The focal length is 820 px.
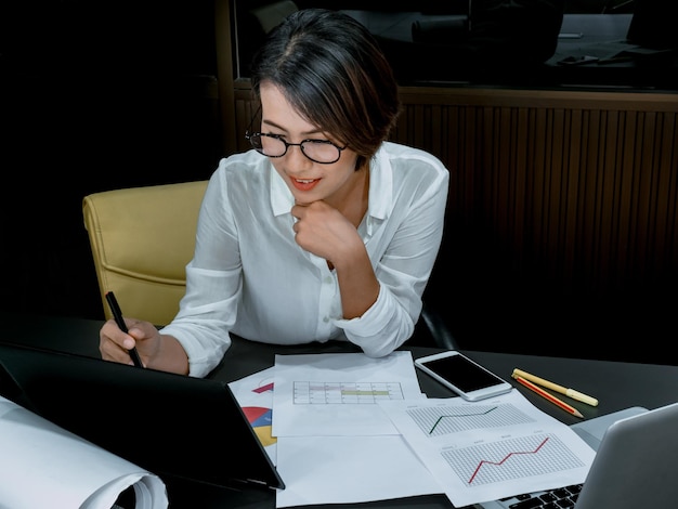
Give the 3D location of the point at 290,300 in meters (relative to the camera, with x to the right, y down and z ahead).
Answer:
(-0.10, 0.09, 1.63)

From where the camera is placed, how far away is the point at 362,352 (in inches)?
59.5

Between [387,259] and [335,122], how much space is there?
0.40m

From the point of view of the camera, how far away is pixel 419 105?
3139 millimetres

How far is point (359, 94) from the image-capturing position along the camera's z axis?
1.35 meters

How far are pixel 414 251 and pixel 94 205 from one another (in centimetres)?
73

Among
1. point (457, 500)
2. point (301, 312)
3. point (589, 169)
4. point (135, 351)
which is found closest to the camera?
point (457, 500)

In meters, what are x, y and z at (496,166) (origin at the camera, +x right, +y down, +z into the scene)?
(0.60, -0.34, 3.13)

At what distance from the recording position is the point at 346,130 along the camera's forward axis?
1.34 meters

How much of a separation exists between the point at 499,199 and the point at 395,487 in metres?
2.23

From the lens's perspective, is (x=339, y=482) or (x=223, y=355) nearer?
(x=339, y=482)

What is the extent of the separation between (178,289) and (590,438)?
1057 millimetres

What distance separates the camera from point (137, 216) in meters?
1.87

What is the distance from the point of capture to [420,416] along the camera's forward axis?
125cm

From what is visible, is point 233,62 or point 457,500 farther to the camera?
point 233,62

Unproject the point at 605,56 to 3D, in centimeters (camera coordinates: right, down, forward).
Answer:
(98, -73, 302)

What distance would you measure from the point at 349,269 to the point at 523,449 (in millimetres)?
461

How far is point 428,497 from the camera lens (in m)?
1.06

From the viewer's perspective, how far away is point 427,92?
3.11m

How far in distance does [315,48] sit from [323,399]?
57cm

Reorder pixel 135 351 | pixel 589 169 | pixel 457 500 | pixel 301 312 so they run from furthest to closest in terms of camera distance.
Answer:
1. pixel 589 169
2. pixel 301 312
3. pixel 135 351
4. pixel 457 500

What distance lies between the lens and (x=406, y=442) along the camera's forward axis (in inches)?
46.3

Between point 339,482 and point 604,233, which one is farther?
point 604,233
